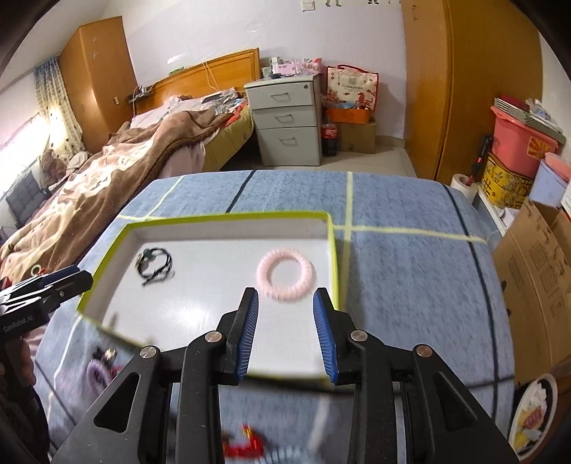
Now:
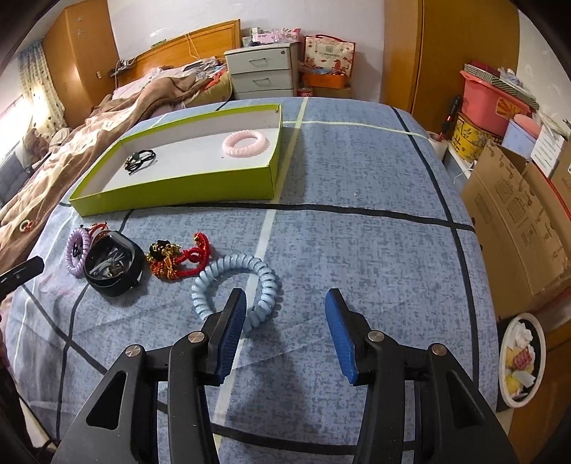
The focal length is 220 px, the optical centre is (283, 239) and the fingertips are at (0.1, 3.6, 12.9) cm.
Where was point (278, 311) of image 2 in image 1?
out of view
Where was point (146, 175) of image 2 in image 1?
[164, 295]
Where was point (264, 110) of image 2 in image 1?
[307, 218]
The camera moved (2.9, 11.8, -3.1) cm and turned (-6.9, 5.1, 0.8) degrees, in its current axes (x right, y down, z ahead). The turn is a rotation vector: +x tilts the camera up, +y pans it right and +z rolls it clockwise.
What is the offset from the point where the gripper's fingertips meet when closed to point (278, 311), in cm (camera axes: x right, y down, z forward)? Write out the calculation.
In image 1: out of view, so can't triangulate
Depth: about 12.5 cm
Right of the camera = (x - centre x) * depth / focal length = (278 - 283) * 12.5 / 220 = -0.3 cm
Down from the camera = (y - centre y) * depth / focal length = (311 - 239) * 12.5 / 220 = 4.1 cm
From the fingertips = (right, down, depth) - fingertips = (-0.3, 4.1, 12.5) - (0.1, 3.6, 12.9) = (-0.4, 0.5, -0.4) cm
Between the fingers? yes
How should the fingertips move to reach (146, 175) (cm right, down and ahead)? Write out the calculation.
In image 1: (164, 295)
Lens distortion: too large to triangulate
Depth: about 22.8 cm
Right of the camera: about -17.1 cm
Down from the camera: about -8.0 cm
From the fingertips = (right, down, depth) - fingertips = (-17.1, -8.0, 22.8) - (0.1, 3.6, 12.9) = (-17.2, -11.6, 9.9) cm
Between the fingers? no
